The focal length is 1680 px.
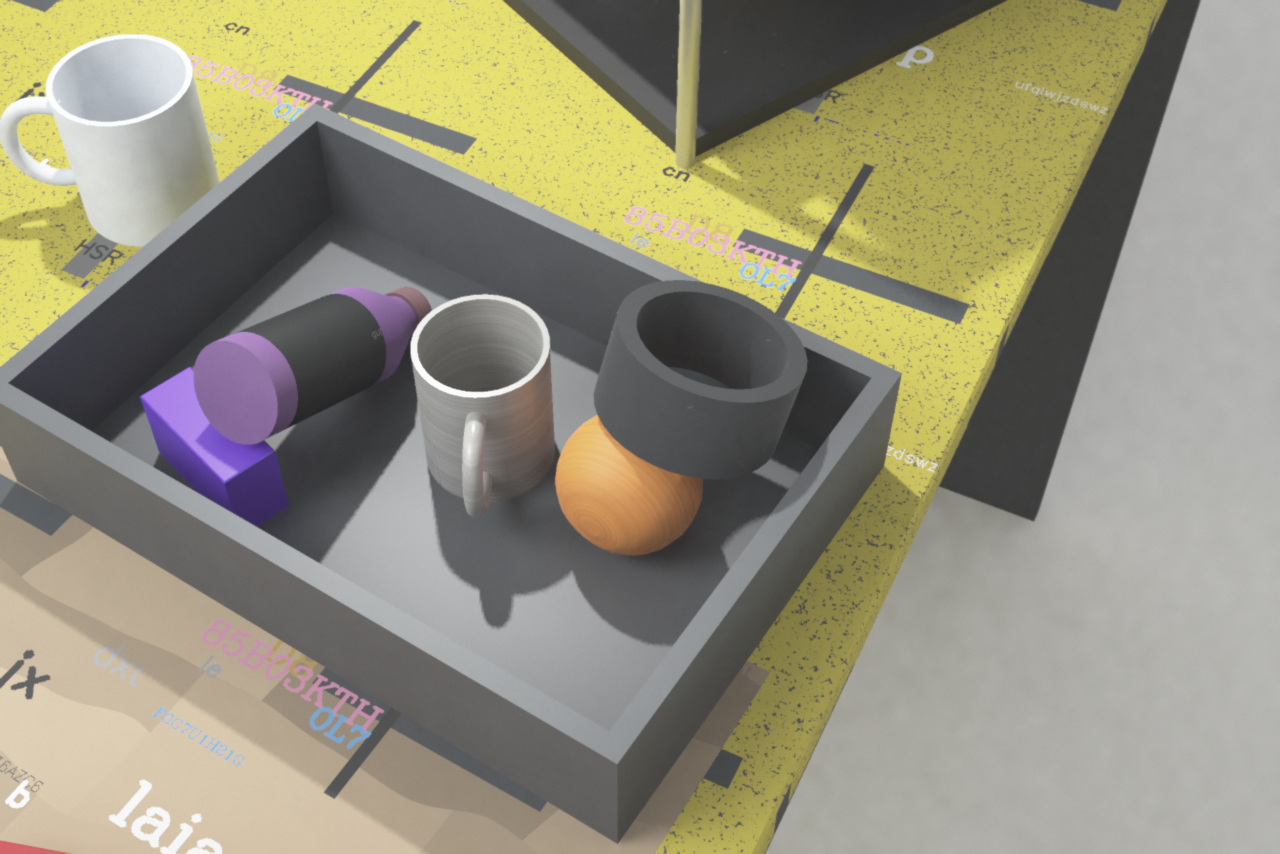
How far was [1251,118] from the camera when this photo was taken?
239.0 cm

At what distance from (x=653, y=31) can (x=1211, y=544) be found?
110.0cm

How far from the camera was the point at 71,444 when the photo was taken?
0.809 metres

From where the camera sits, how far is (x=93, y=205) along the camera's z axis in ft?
3.242

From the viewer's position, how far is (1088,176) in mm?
1554

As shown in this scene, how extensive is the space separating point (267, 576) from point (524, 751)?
146 mm

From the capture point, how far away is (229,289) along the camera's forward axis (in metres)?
0.959

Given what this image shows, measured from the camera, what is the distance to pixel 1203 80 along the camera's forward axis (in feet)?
8.015

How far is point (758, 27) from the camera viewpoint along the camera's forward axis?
111.7cm

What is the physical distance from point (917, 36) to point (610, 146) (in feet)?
0.749

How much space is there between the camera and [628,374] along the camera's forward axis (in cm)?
78.8

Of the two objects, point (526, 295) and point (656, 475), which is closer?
point (656, 475)

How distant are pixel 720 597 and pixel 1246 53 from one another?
202.9 centimetres

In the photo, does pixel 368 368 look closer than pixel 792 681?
No

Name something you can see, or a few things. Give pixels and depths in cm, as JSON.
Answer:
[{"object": "block", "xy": [213, 454], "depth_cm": 83.8}]

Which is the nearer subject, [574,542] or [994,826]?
[574,542]

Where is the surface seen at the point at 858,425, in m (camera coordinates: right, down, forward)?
(0.107, -0.001, 0.820)

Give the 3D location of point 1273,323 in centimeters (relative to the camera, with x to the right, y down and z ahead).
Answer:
(80.4, -13.1, 213.5)
